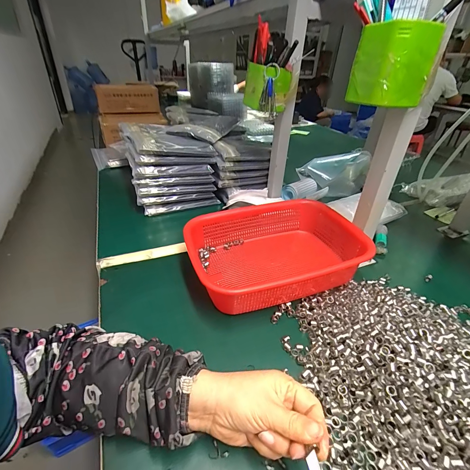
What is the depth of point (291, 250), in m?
0.425
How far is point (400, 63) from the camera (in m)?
0.292
